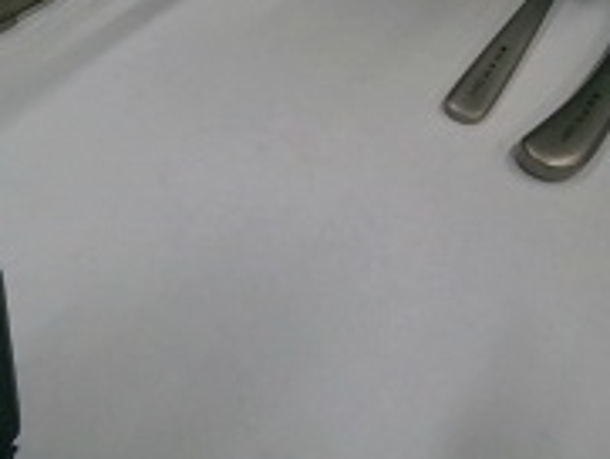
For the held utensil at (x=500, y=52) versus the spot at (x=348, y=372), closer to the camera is the spot at (x=348, y=372).
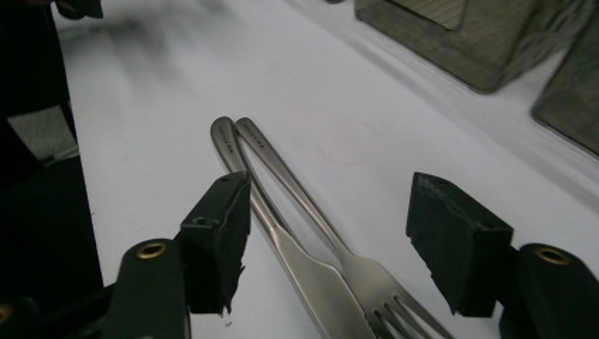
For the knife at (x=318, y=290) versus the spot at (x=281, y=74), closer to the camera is the knife at (x=318, y=290).
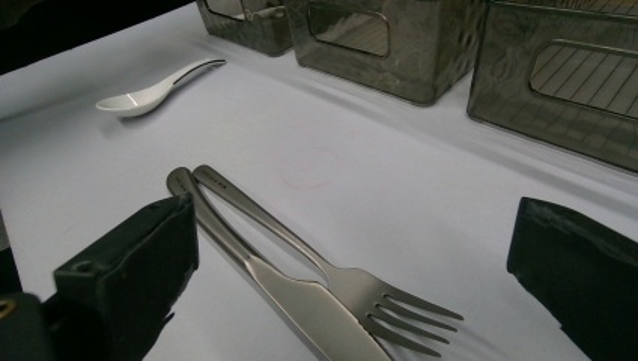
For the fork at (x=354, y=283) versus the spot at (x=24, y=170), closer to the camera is the fork at (x=354, y=283).
